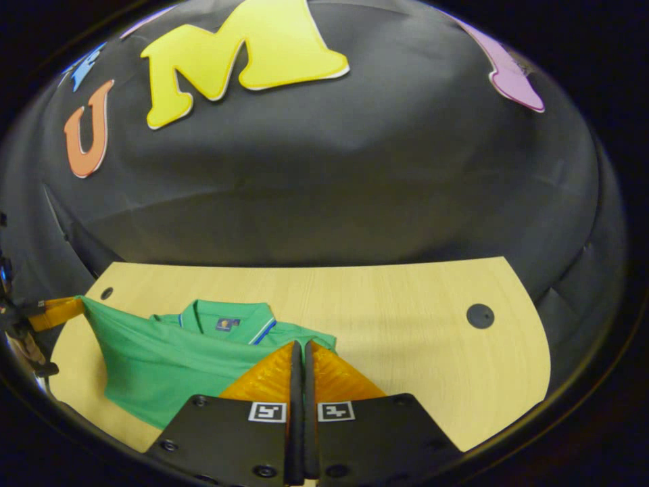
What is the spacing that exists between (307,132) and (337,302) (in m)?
0.285

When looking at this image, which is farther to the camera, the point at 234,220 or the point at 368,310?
the point at 234,220

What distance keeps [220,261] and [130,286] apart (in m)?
0.283

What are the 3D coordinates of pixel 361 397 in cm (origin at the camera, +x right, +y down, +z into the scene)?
(1.9, 7.7, 7.3)

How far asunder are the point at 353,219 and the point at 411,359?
0.249 metres

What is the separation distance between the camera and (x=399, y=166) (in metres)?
0.274

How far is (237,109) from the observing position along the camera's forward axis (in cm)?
22.9

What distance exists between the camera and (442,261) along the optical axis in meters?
0.397

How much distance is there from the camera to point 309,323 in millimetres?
299

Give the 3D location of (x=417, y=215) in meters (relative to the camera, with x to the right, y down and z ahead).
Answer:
(0.151, -0.051, 0.327)

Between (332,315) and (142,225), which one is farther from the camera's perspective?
(142,225)

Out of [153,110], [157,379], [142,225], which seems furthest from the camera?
[142,225]

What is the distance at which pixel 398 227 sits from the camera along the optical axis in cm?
34.5

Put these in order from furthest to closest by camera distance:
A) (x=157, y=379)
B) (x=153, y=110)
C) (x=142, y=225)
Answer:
(x=142, y=225) > (x=153, y=110) > (x=157, y=379)

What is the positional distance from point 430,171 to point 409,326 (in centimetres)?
25.2

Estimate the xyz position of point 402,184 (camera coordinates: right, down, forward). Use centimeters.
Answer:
(11.5, -9.6, 29.3)

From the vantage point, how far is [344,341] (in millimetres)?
268

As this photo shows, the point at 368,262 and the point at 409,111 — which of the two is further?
the point at 368,262

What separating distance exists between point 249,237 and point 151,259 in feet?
1.103

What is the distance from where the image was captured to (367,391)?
78 mm

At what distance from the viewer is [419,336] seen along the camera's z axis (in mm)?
259

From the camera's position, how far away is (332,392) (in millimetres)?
78

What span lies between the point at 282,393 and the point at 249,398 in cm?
1.5
